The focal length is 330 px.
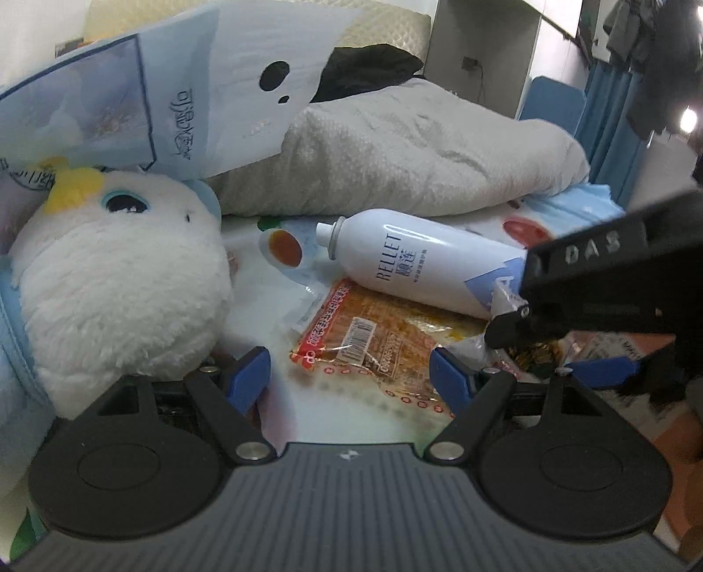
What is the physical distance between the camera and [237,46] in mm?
113

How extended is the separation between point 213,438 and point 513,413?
86 millimetres

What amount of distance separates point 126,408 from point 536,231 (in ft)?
1.496

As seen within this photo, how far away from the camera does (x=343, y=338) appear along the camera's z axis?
180mm

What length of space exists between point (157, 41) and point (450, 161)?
0.347 m

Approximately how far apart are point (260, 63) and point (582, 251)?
6.40 inches

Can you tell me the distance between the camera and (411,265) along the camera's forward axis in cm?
20.9

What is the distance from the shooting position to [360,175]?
0.288m

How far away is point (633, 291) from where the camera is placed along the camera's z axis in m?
0.084

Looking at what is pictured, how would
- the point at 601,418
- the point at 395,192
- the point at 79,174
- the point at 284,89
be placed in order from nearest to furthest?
1. the point at 601,418
2. the point at 79,174
3. the point at 284,89
4. the point at 395,192

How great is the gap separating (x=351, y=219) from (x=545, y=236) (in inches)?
11.94

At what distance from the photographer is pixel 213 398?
0.258ft

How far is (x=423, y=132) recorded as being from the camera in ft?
1.334

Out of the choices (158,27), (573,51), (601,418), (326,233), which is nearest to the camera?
(601,418)

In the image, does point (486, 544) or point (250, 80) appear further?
point (250, 80)

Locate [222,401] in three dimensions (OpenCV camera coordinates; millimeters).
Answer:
(-34, 33, 78)

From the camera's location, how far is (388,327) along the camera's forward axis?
0.640 ft

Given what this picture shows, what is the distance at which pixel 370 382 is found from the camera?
0.579 feet

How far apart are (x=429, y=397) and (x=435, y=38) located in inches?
80.12

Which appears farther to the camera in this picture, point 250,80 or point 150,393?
point 250,80

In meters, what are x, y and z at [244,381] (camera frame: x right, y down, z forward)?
(-0.038, 0.037, 0.110)

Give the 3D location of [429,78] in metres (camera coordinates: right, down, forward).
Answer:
(0.472, -1.187, 1.684)

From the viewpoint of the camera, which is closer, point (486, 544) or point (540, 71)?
point (486, 544)
